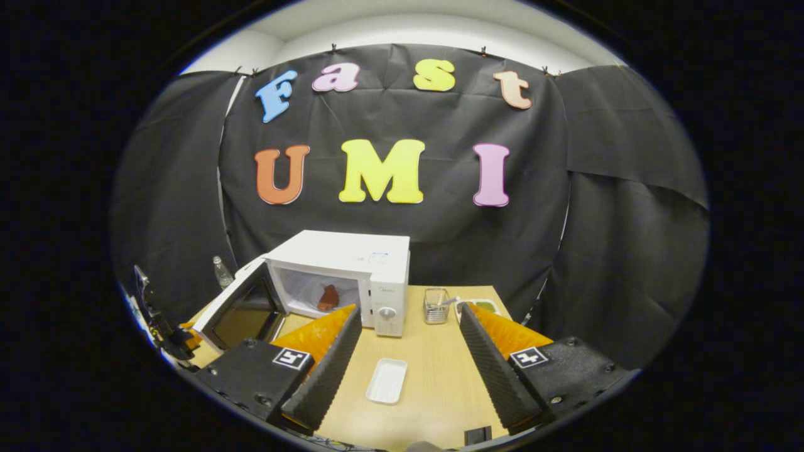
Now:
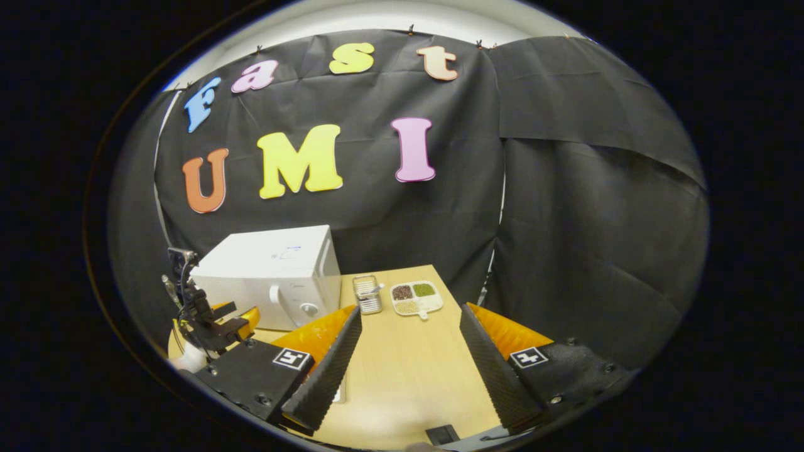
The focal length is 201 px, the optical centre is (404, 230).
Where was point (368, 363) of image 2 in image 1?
[429, 370]
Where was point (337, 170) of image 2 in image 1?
[419, 185]
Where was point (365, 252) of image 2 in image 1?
[434, 266]
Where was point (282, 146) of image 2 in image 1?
[367, 154]
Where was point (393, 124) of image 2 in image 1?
[475, 148]
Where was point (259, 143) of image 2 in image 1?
[343, 147]
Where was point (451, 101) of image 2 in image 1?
[526, 130]
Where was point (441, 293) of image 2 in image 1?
[501, 313]
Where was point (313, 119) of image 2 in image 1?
[399, 132]
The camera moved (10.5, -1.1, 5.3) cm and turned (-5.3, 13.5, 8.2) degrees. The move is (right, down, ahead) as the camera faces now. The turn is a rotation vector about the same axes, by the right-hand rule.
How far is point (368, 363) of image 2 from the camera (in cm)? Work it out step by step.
In image 1: (429, 370)
Lens distortion: too large to triangulate
Depth by eye ≈ 38.2 cm
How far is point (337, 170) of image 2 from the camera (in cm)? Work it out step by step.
In image 1: (419, 185)
Lens distortion: too large to triangulate
Depth by eye ≈ 75.0 cm
